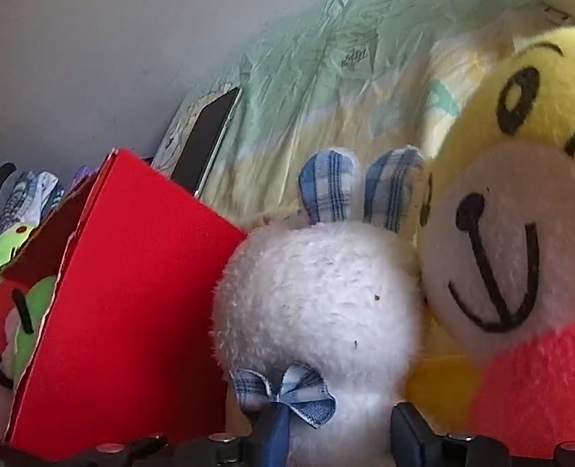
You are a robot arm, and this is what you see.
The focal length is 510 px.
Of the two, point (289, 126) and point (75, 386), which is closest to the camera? point (75, 386)
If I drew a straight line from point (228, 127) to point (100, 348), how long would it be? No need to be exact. 0.33 meters
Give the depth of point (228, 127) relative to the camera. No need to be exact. 0.54 meters
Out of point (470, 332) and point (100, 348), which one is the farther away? point (100, 348)
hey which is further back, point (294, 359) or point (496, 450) point (294, 359)
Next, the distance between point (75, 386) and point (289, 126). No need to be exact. 0.29 meters
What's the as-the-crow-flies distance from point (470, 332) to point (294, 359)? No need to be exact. 0.05 meters
